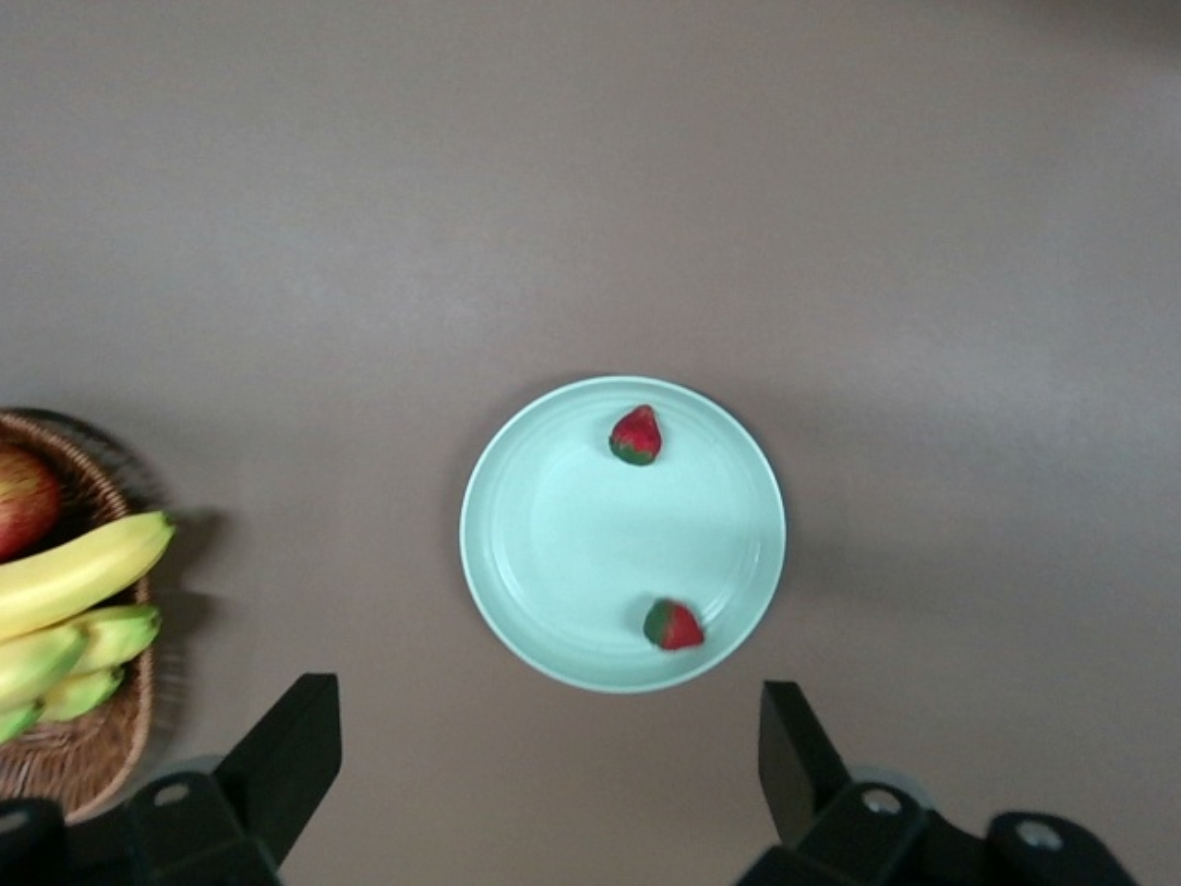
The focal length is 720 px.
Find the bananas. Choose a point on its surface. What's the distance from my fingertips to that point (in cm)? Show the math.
Where the fingertips would meet: pixel (551, 721), depth ≈ 16.4 cm
Bananas: pixel (74, 573), depth ≈ 39.9 cm
Forward = object depth − fingertip depth = 39.9 − 16.4 = 23.5 cm
Right of the fingertips ≈ -28.3 cm
Down from the fingertips ≈ 0.7 cm
Total distance = √(forward² + right² + down²) = √(23.5² + (-28.3)² + 0.7²) = 36.8 cm
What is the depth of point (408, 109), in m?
0.43
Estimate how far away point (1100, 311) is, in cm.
43.8
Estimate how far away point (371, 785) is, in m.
0.49
